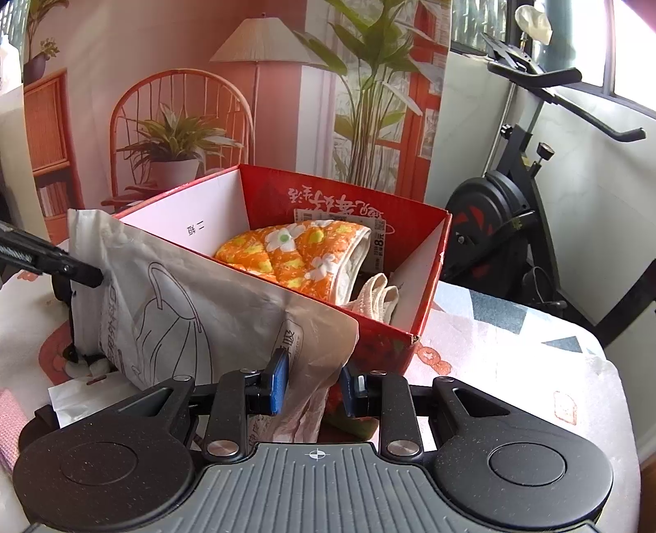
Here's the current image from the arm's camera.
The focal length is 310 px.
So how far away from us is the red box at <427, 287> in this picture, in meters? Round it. 0.21 meters
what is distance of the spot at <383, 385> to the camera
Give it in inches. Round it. 3 inches
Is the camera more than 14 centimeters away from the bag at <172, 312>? Yes
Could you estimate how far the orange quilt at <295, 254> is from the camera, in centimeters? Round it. 35 centimeters
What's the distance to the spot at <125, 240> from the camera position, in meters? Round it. 0.19 meters
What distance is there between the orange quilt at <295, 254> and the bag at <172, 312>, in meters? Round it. 0.19 meters
